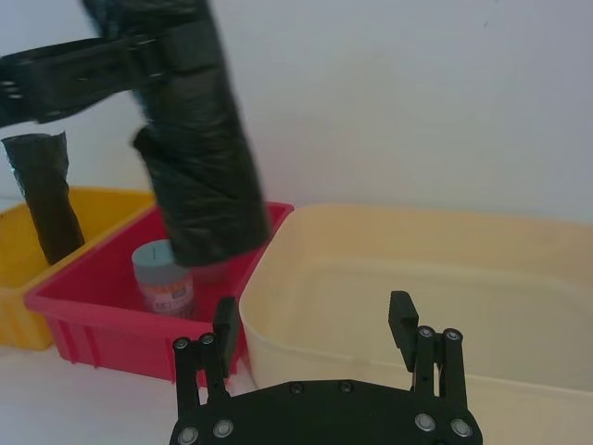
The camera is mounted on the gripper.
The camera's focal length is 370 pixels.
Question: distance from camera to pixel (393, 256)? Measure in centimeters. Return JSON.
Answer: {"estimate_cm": 46.0}

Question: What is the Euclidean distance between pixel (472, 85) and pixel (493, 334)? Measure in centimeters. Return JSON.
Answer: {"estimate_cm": 28.1}

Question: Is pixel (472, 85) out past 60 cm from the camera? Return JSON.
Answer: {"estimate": false}

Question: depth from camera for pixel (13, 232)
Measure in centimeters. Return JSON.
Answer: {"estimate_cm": 46.0}

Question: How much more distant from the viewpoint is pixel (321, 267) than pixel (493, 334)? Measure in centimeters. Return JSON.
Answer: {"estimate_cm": 10.6}

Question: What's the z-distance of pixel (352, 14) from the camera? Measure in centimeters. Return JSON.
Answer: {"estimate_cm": 42.6}

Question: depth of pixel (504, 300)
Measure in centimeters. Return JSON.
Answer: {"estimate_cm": 40.0}

